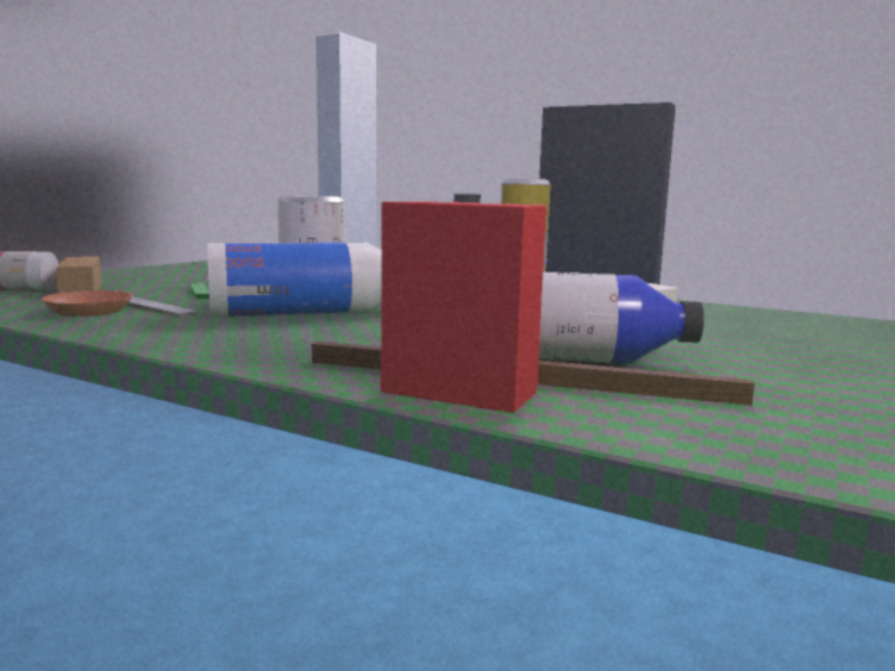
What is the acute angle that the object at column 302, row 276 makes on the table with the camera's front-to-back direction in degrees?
71°
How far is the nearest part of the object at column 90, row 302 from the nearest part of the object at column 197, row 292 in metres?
0.071 meters
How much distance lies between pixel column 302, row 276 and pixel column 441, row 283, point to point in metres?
0.275 meters
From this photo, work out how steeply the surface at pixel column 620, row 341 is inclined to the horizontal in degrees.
70°
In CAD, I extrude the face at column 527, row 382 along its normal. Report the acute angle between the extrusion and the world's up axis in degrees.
90°
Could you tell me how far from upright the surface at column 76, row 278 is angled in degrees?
0°
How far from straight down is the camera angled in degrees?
78°
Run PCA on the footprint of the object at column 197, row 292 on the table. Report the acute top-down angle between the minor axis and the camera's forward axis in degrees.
67°
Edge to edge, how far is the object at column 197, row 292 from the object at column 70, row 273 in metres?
0.098 meters
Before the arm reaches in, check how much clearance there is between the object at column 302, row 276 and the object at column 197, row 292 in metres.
0.074 meters
